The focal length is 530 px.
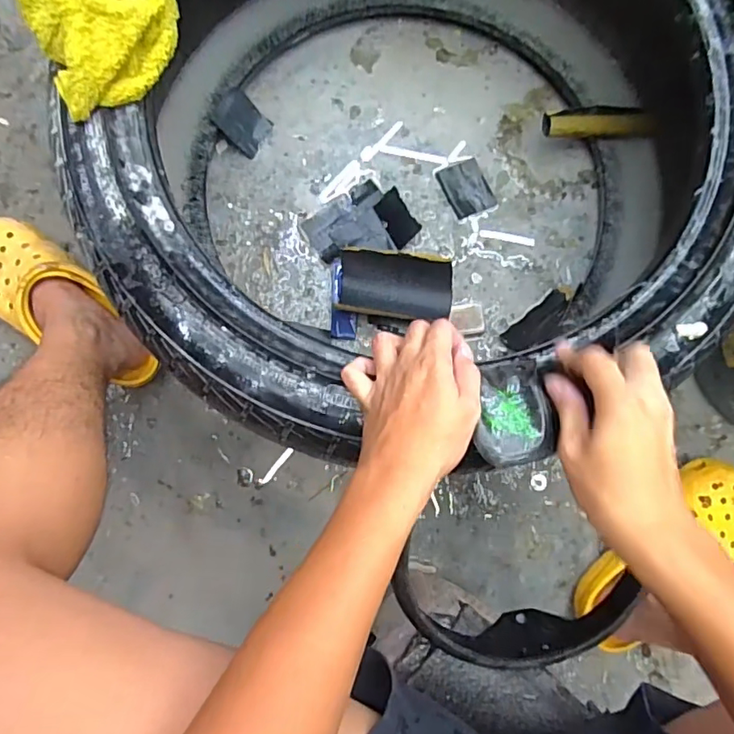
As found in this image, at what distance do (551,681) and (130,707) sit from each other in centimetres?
32.9

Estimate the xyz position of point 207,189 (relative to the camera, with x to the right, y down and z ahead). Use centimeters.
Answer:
(-20.8, -23.2, 69.3)

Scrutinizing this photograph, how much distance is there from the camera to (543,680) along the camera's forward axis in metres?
0.43

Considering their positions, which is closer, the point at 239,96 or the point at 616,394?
the point at 616,394

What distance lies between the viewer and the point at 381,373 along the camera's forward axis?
399 millimetres

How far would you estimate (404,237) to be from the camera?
2.266 feet

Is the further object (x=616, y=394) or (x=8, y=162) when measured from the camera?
(x=8, y=162)

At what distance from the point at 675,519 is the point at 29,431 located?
434mm

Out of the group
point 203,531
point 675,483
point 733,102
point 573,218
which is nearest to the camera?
point 675,483

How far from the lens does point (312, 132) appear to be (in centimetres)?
72.1

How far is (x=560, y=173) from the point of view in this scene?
2.373ft

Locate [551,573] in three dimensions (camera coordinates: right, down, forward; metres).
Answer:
(0.224, 0.251, 0.645)

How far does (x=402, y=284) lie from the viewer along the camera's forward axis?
66.4 cm

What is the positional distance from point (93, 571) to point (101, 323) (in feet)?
0.96

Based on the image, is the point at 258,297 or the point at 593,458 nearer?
the point at 593,458

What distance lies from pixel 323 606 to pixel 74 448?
0.24 m

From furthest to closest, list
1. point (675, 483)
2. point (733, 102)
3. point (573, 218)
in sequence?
point (573, 218) > point (733, 102) > point (675, 483)

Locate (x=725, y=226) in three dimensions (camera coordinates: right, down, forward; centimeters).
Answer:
(30.6, -12.0, 45.4)

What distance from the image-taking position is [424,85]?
0.74 m

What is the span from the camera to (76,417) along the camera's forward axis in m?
0.43

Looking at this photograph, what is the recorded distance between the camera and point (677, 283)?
17.67 inches

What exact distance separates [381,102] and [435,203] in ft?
0.54

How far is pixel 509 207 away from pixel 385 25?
0.31 meters
